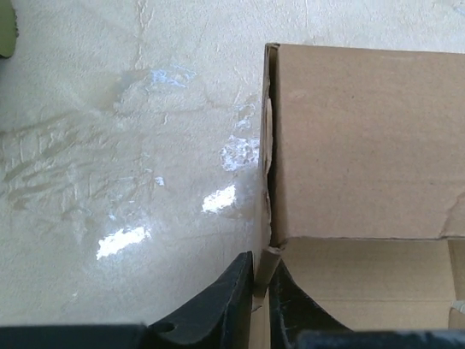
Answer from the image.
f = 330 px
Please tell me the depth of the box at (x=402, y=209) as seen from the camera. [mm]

81 mm

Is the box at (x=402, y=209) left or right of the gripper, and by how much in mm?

Right 38 mm

